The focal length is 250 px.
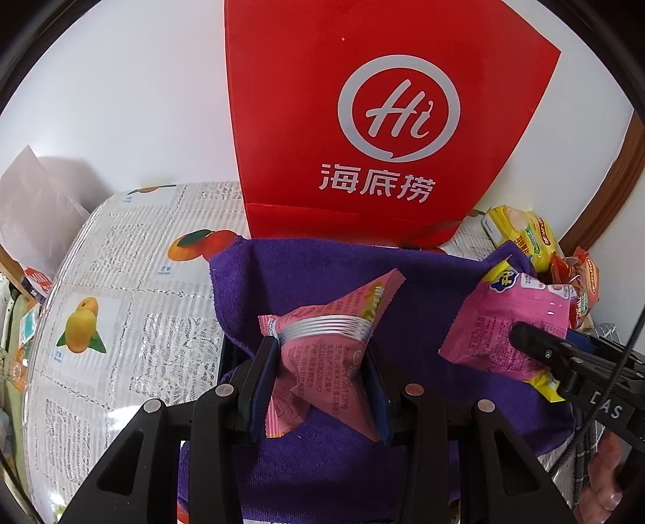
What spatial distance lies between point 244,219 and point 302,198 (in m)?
0.10

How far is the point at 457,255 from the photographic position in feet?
0.90

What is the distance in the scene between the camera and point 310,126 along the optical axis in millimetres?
141

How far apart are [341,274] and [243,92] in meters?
0.16

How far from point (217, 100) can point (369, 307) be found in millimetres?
276

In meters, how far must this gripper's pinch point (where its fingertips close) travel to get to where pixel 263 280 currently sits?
0.09

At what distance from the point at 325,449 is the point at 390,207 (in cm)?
20.2

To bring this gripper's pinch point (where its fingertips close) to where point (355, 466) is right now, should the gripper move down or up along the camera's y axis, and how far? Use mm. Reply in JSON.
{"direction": "down", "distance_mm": 97}

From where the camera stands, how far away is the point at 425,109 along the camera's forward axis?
0.12 meters

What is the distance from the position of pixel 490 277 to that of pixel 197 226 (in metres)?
0.29

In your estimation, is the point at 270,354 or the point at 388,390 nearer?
the point at 388,390

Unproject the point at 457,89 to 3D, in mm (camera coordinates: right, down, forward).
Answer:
(89, -122, 104)

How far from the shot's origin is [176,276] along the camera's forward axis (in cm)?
21.5

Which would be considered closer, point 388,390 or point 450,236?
point 388,390

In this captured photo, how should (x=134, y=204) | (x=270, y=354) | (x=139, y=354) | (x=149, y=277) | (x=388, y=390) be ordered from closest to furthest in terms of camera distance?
(x=388, y=390) → (x=270, y=354) → (x=139, y=354) → (x=149, y=277) → (x=134, y=204)

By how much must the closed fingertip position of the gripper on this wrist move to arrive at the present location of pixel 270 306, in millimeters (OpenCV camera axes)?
(-39, -13, 69)

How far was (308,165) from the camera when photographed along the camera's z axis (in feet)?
0.56

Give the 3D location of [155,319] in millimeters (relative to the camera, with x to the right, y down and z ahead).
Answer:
(-147, 36, 186)

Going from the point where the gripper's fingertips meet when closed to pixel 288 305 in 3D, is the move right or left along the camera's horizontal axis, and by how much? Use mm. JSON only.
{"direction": "left", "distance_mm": 24}

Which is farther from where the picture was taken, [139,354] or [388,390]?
[139,354]

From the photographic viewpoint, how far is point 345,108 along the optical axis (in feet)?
0.42

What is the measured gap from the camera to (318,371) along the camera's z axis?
0.290 ft

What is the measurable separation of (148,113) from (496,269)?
0.41 meters

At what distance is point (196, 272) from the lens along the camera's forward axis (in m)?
0.22

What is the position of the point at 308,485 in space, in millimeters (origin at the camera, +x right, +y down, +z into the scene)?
(-7, 138, 124)

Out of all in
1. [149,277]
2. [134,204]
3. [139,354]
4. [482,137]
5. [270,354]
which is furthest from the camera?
[134,204]

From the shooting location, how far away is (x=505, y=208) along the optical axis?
0.884 feet
